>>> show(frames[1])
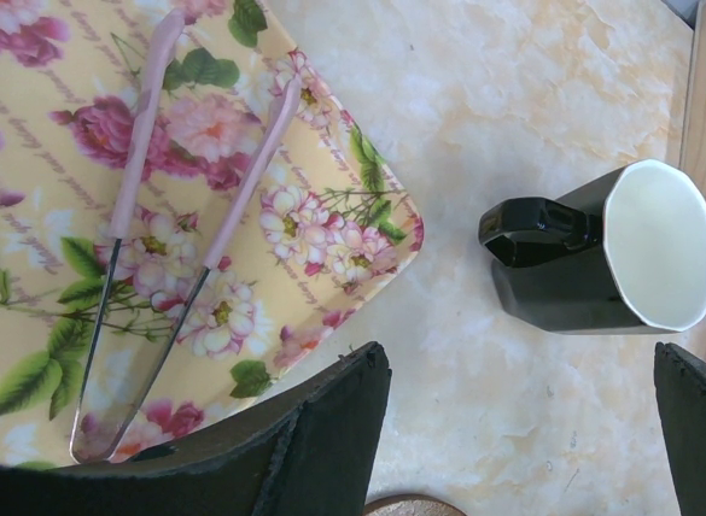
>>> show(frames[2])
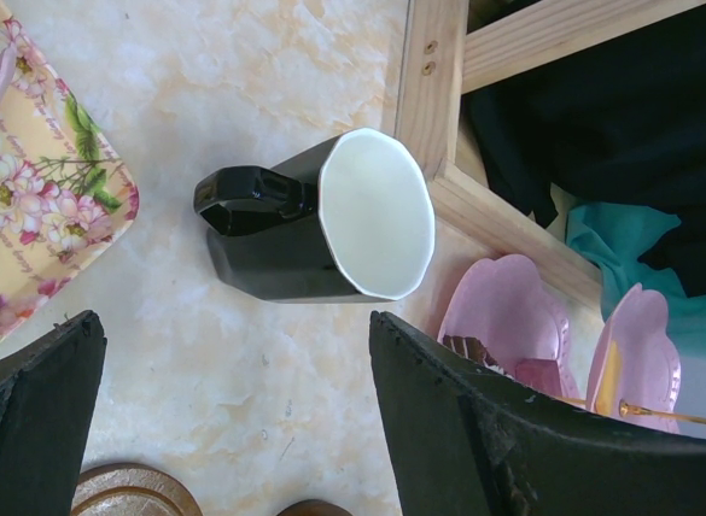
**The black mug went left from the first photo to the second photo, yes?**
Yes.

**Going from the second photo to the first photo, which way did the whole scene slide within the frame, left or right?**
Right.

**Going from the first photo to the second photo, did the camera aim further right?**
Yes.

